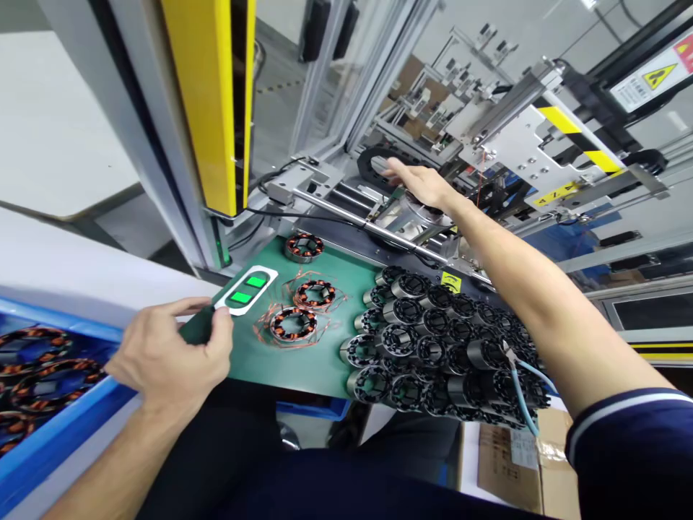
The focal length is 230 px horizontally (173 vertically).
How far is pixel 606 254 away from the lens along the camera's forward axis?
0.558 m

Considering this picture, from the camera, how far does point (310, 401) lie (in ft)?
3.831

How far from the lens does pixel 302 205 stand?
0.404m

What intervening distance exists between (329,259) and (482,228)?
29.0 centimetres

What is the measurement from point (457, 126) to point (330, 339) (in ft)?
1.913

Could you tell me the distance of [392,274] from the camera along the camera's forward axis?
0.453 m

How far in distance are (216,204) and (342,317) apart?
0.916ft

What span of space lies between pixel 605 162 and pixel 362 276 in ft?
1.899

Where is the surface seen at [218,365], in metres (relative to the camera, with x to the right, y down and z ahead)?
(-0.145, 0.167, 0.318)

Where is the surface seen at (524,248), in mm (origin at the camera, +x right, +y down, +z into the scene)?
(233, -21, 257)

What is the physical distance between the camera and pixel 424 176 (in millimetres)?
359

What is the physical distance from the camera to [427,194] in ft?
1.148

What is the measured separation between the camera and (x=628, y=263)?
0.502 m

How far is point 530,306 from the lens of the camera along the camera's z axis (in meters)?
0.243

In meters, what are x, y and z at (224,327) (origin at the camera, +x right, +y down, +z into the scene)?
(-0.143, 0.110, 0.327)

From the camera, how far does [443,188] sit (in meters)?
0.342

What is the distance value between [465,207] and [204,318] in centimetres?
42.5

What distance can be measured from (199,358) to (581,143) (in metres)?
0.755
